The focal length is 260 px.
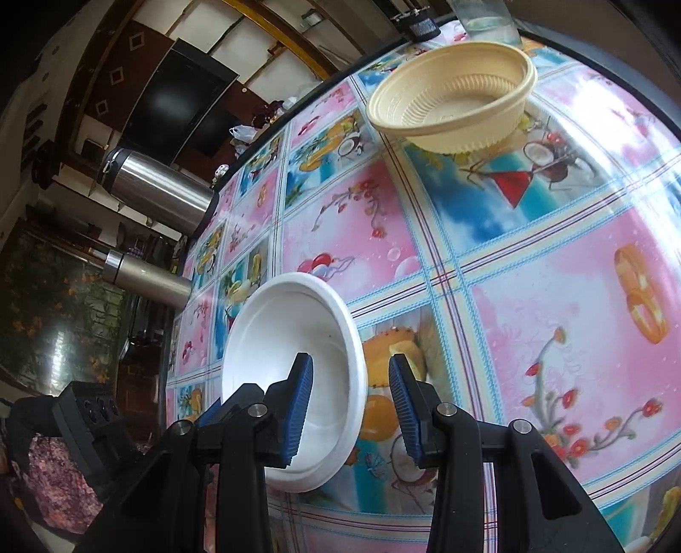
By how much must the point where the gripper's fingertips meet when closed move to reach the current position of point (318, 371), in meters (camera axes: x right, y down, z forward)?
(-0.020, 0.016, 0.038)

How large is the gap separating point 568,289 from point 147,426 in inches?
122.99

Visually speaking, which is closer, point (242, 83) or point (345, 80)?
point (345, 80)

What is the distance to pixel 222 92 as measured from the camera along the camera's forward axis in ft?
4.739

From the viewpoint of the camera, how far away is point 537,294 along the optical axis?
10.6cm

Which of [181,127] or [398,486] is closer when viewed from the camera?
[398,486]

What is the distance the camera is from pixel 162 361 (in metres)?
0.429

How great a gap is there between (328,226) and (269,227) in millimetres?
102

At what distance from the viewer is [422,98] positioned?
189 millimetres

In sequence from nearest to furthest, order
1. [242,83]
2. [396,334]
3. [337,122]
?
1. [396,334]
2. [337,122]
3. [242,83]

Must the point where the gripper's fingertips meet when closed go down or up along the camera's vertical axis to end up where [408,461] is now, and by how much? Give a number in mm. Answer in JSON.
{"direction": "down", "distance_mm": 55}

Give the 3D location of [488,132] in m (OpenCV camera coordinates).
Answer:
(0.088, -0.100, 0.123)

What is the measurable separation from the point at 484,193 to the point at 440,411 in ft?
0.437

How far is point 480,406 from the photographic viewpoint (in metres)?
0.107

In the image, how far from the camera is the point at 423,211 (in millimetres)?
165

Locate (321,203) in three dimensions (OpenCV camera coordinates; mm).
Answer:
(-25, -84, 240)

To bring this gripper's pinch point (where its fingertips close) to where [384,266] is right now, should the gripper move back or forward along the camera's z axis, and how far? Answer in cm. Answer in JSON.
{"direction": "forward", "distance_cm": 4.2}

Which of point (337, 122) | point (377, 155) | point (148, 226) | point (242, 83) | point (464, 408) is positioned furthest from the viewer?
point (148, 226)

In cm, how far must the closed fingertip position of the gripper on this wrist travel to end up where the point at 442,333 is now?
5.2

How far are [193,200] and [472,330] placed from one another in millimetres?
567

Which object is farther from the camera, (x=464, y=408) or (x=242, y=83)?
(x=242, y=83)

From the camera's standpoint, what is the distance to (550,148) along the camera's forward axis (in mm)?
114

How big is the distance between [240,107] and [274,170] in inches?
81.69

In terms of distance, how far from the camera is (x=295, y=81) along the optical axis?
1.600m

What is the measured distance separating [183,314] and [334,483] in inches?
16.38

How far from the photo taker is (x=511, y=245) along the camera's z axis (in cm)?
12.2

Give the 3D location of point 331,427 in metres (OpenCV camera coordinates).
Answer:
(-0.010, 0.081, 0.142)
